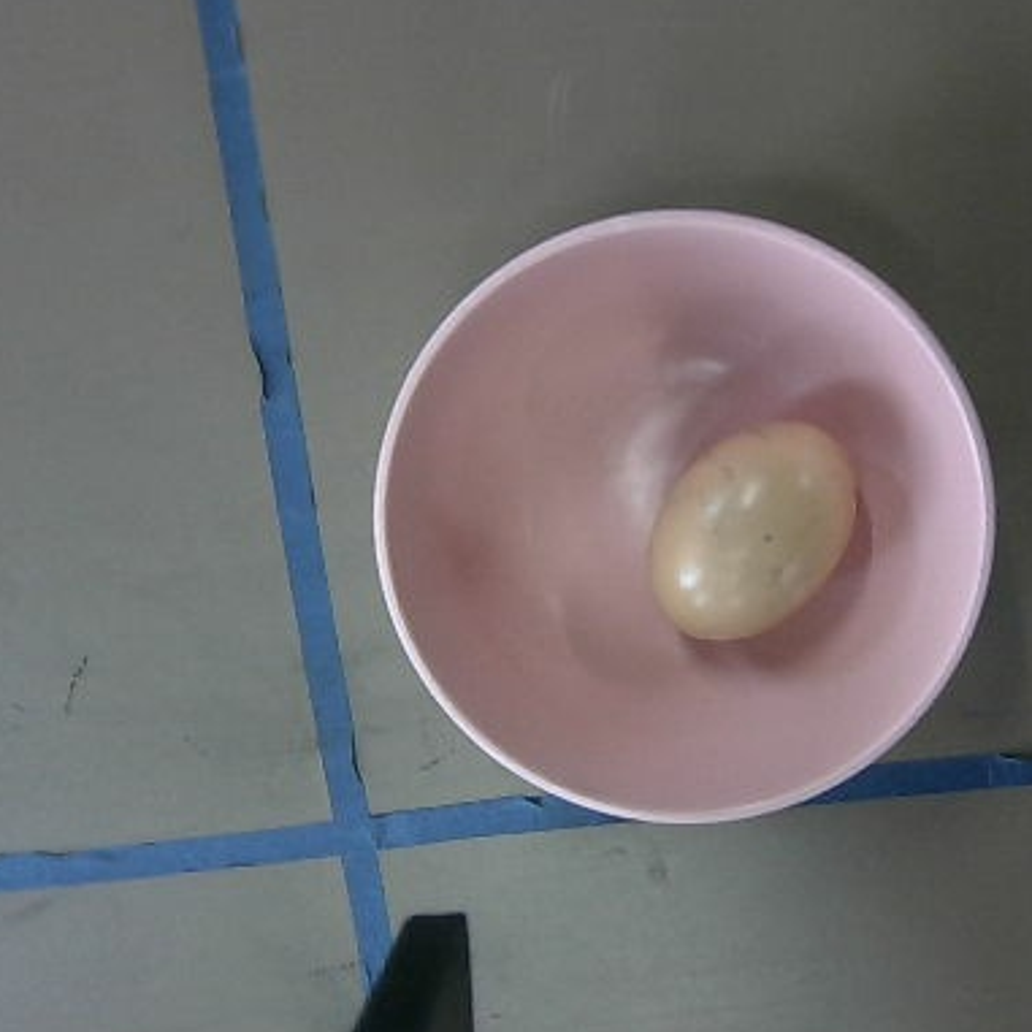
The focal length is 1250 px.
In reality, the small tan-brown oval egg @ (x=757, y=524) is 0.056 meters wide.
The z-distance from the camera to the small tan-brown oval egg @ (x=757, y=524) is 0.286 meters.
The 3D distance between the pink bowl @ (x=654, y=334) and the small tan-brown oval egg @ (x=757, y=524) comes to 0.053 meters.
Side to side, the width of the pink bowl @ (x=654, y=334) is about 0.133 meters.
